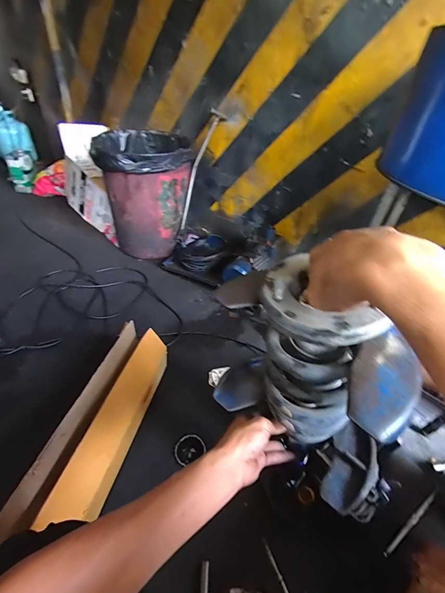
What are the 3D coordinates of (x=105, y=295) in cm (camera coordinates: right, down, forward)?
(-49.6, -0.3, 127.9)

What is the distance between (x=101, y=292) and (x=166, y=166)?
1.986 feet

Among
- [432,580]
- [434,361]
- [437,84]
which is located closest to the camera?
[434,361]

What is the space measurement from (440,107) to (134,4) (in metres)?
1.51

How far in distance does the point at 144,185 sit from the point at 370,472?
1.29m

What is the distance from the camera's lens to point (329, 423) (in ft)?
1.32

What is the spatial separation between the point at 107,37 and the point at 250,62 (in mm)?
852

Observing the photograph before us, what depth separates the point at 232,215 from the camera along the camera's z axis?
1566 mm

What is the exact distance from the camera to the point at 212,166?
5.037 ft

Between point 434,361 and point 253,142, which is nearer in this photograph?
point 434,361

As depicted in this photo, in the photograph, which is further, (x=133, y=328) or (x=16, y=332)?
(x=16, y=332)

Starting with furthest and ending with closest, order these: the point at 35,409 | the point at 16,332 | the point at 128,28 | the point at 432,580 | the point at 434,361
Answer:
the point at 128,28
the point at 16,332
the point at 35,409
the point at 432,580
the point at 434,361

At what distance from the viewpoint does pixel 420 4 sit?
2.700 ft

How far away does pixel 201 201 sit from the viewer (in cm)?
169.8

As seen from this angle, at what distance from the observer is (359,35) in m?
0.96

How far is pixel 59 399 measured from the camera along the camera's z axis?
87.4 cm

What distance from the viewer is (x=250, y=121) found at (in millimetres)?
1301

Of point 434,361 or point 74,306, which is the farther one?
point 74,306

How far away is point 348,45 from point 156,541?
136.6cm

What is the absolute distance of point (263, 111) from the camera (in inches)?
48.73

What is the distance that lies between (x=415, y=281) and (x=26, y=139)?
255.1cm

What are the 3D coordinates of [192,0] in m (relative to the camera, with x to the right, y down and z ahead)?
(-0.122, -1.212, 1.230)

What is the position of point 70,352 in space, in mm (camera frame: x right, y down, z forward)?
(-543, 200, 1075)
